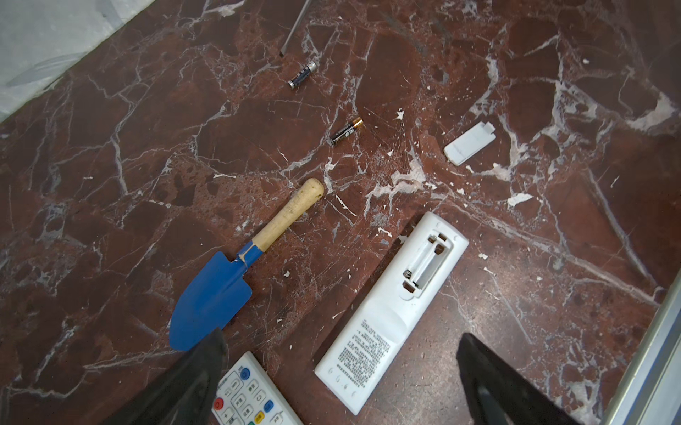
From the spot where the gripper fingertips meet, where is the white remote control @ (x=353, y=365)? I want three numbers in inches, along the camera axes x right, y down, z forward.
Answer: (0.5, 3.0, 4.7)
Assuming camera axes x right, y down, z forward, what's the position vector of the blue trowel with respect to the gripper fingertips, in inches?
Answer: (-4.8, 1.0, 5.7)
